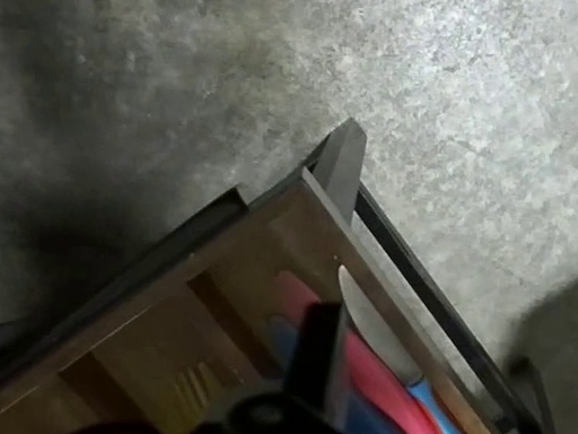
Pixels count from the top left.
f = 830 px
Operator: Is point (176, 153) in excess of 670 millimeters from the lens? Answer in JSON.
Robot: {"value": true}
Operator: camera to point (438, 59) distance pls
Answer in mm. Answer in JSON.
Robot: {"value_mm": 1069}
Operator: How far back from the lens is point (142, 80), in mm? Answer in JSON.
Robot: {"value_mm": 1103}
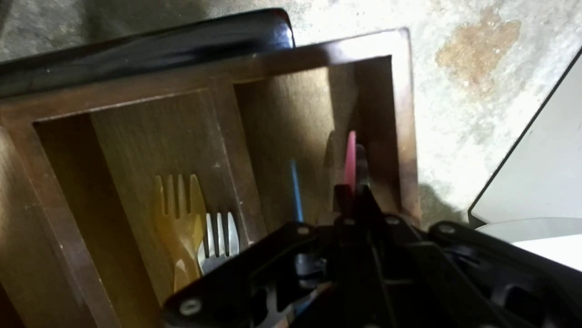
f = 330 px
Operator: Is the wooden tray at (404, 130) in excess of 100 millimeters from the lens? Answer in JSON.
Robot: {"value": true}
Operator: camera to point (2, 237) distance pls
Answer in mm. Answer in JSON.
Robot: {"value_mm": 169}
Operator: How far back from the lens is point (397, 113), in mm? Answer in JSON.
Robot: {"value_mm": 134}
